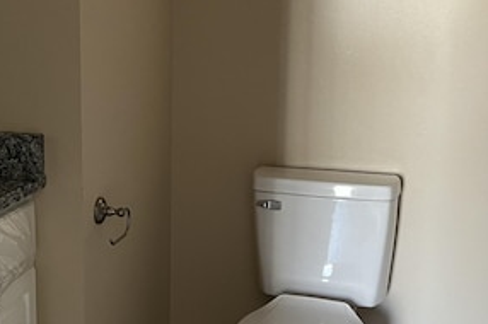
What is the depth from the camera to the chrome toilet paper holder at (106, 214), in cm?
202.9
